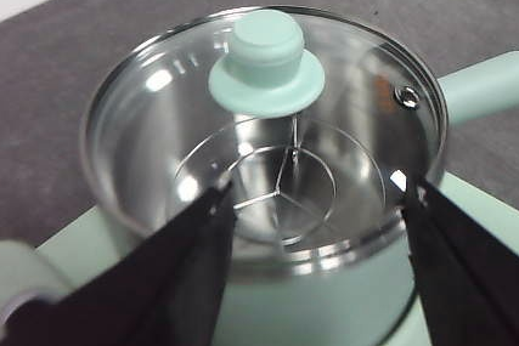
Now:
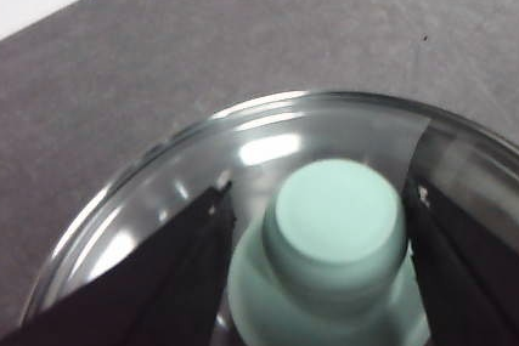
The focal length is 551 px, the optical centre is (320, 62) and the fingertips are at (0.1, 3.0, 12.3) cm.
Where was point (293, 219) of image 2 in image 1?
[243, 30]
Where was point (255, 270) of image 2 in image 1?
[225, 72]
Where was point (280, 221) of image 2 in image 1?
[236, 32]
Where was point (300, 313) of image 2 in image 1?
[251, 88]
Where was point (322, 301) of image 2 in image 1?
[258, 67]
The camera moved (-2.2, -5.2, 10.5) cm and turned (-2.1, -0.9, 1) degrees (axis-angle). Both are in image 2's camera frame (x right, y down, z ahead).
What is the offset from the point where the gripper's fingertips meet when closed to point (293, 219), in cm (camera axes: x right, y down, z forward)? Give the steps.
Match in image 1: (243, 30)
Lens distortion: small
With the camera's turn undone = (243, 30) rotated by (2.1, 0.9, -1) degrees = (251, 11)
Parallax in y = 11 − 219 = -208 px
Pixels from centre = 11 − 62 = -51 px
Depth = (focal length × move down − pixels from centre × move ahead) / parallax = (551 × (-5.2) − (-51) × 10.5) / (-208) = (-2865.2 − (-535.5)) / (-208) = -2329.7 / (-208) = 11.2 cm
Right of the camera = (x − centre x) × depth / focal length = (293 − 320) × 11.2 / 551 = -0.5 cm
Down from the camera = (y − centre y) × depth / focal length = (219 − 62) × 11.2 / 551 = 3.2 cm
From the fingertips = (right, down, depth) − fingertips = (-0.5, 3.2, 11.2) − (0.1, 3.0, 12.3) = (-0.6, 0.2, -1.1) cm
Between the fingers? yes
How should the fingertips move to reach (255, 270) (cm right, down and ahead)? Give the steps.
Match in image 1: (225, 72)
Lens distortion: small
With the camera's turn undone = (225, 72) rotated by (2.1, 0.9, -1) degrees = (234, 53)
Parallax in y = 53 − 270 = -217 px
Pixels from centre = 53 − 62 = -9 px
Depth = (focal length × move down − pixels from centre × move ahead) / parallax = (551 × (-5.2) − (-9) × 10.5) / (-217) = (-2865.2 − (-94.5)) / (-217) = -2770.7 / (-217) = 12.8 cm
Right of the camera = (x − centre x) × depth / focal length = (255 − 320) × 12.8 / 551 = -1.5 cm
Down from the camera = (y − centre y) × depth / focal length = (270 − 62) × 12.8 / 551 = 4.8 cm
From the fingertips = (right, down, depth) − fingertips = (-1.5, 4.8, 12.8) − (0.1, 3.0, 12.3) = (-1.6, 1.8, 0.5) cm
Between the fingers? no
